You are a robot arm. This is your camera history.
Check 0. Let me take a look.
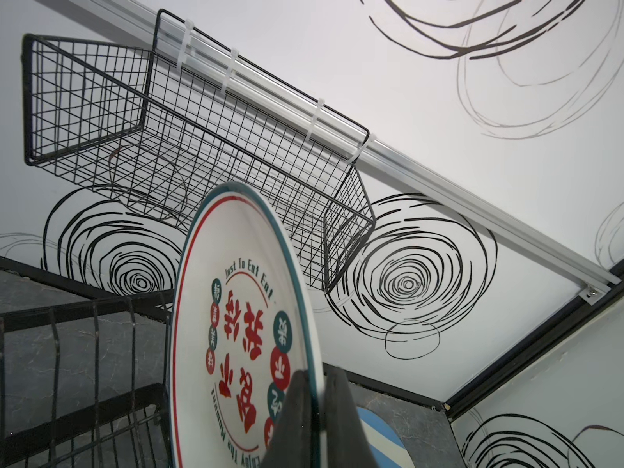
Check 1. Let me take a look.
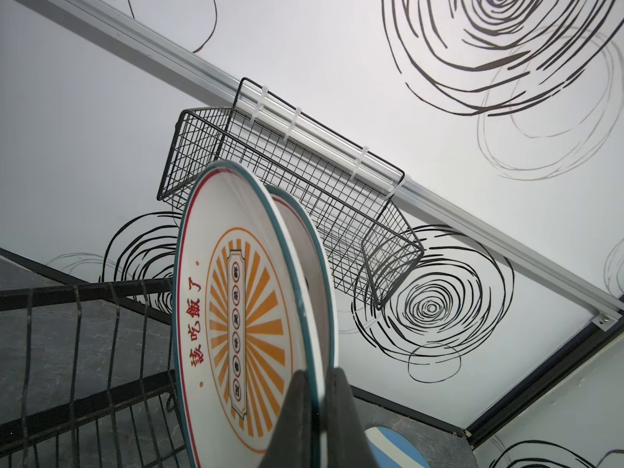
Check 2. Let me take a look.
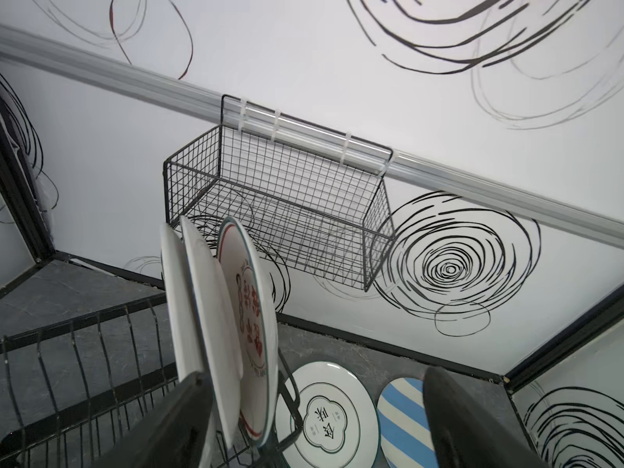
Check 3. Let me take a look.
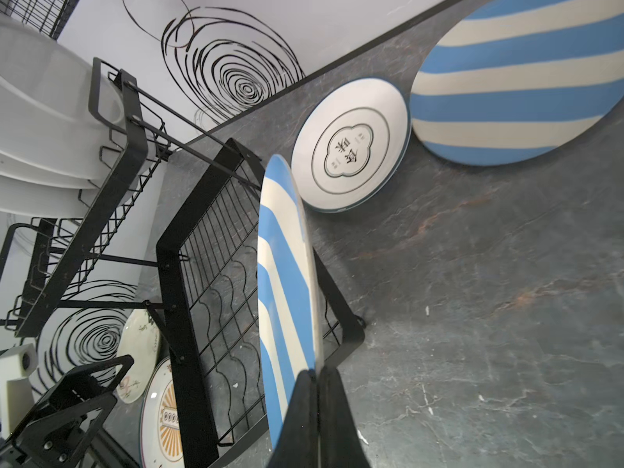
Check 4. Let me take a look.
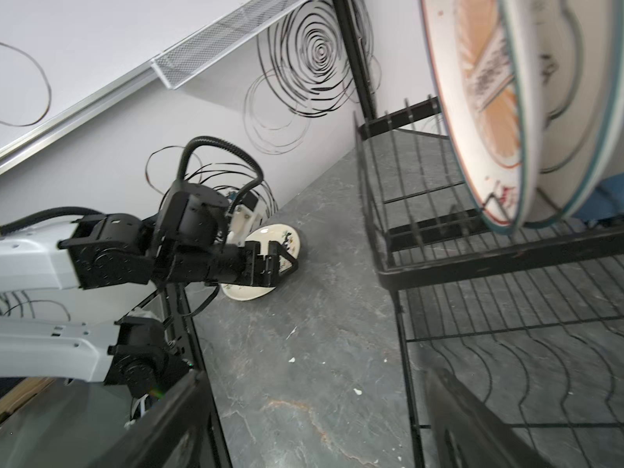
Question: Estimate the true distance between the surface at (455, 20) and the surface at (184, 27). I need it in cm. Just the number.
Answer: 55.4

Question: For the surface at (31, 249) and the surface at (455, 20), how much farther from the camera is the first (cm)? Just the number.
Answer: 8.1

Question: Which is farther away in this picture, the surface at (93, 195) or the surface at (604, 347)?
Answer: surface at (93, 195)

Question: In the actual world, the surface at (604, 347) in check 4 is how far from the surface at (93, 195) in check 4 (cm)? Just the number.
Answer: 85.0

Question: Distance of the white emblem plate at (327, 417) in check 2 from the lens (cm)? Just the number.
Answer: 49.2

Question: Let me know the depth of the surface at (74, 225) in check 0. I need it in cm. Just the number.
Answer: 44.7

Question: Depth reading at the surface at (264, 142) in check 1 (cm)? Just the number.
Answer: 38.8

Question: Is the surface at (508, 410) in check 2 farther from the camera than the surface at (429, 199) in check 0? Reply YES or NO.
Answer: YES

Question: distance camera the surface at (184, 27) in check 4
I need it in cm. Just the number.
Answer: 53.3

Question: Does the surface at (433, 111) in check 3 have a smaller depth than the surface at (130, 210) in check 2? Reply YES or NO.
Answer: YES

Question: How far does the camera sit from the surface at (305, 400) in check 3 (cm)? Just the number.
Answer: 7.6

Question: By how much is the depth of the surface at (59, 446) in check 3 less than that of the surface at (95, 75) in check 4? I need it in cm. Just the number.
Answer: 20.0

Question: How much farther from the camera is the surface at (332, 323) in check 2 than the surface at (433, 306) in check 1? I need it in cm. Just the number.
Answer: 13.8

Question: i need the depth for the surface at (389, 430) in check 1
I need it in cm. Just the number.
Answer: 52.9

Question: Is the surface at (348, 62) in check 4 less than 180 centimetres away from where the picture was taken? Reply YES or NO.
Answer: YES

